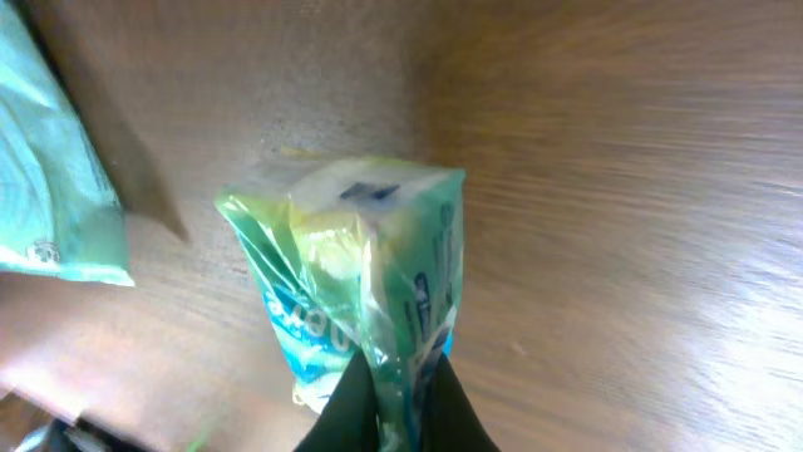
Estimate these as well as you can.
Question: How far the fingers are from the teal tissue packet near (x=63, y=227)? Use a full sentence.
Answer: The separation between the fingertips and the teal tissue packet near (x=63, y=227) measures 167 millimeters.

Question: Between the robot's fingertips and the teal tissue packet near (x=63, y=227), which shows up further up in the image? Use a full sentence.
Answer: The teal tissue packet near (x=63, y=227) is further up in the image.

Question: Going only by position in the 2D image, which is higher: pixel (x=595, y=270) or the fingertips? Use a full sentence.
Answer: Pixel (x=595, y=270) is higher in the 2D image.

